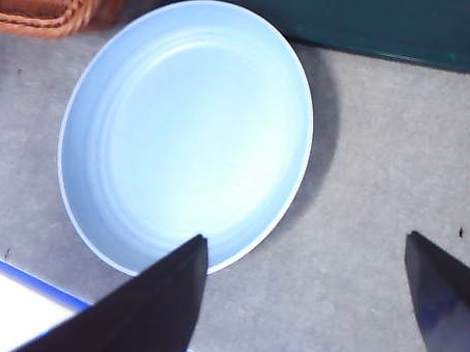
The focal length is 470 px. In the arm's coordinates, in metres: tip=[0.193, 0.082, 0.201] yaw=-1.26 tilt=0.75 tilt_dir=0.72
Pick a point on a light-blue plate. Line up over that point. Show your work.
Light-blue plate: pixel (185, 136)
Going straight down, the gripper lands at: (407, 268)
Gap right in the image ~ -0.157 m
Gap up in the image ~ 0.094 m
Image right, in the arm's axes = (cos(yaw), sin(yaw)) = (cos(-1.26), sin(-1.26)) = (0.306, -0.952)
Image up, in the arm's axes = (-sin(yaw), cos(yaw)) = (0.952, 0.306)
Move = gap right * image right + gap up * image up = -0.157 * (0.306, -0.952) + 0.094 * (0.952, 0.306) = (0.041, 0.178) m
Goal = tip + move = (0.193, 0.082) + (0.041, 0.178) = (0.234, 0.260) m
Length of the move = sqrt(0.041**2 + 0.178**2) = 0.183 m
Lined up already (within 0.02 m)? 0.183 >= 0.02, so no
